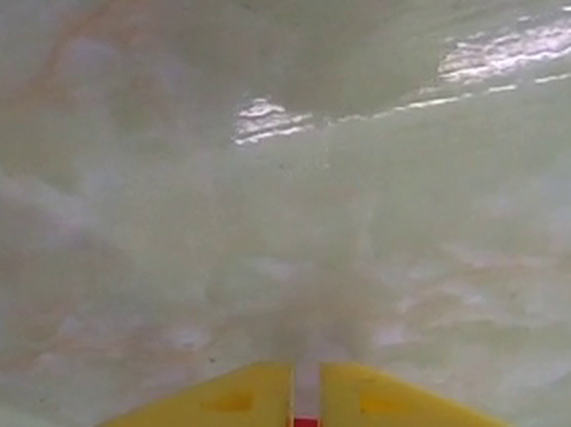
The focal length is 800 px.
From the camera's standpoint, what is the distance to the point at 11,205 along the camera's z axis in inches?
5.00

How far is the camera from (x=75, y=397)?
6.23 inches

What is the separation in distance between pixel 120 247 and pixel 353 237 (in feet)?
0.124

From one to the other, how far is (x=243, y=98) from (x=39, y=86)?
0.029 m

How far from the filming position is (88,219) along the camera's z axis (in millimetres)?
128

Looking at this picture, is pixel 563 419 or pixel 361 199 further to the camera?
pixel 563 419

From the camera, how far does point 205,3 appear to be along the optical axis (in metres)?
0.102

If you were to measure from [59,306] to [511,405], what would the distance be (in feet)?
0.276

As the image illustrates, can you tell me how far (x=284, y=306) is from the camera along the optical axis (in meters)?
0.139

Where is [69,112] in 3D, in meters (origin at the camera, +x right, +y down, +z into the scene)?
(-0.031, -0.015, 0.115)

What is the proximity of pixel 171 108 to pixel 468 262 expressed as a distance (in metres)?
0.054

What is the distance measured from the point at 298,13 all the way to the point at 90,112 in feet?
0.113

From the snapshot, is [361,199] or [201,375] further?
[201,375]

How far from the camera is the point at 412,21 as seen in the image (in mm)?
102

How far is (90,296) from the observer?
140 millimetres

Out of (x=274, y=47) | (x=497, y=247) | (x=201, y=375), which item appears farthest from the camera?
(x=201, y=375)

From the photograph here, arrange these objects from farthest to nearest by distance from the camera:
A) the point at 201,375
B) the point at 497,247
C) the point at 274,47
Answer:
the point at 201,375, the point at 497,247, the point at 274,47

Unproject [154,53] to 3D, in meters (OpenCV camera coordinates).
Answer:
(-0.018, -0.022, 0.108)

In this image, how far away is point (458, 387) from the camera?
0.150 metres

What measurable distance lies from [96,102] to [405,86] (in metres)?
0.044

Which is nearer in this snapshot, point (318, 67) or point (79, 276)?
point (318, 67)

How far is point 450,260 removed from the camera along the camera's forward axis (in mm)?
129

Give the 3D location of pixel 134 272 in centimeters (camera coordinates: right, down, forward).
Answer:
(-2.5, 0.9, 13.5)
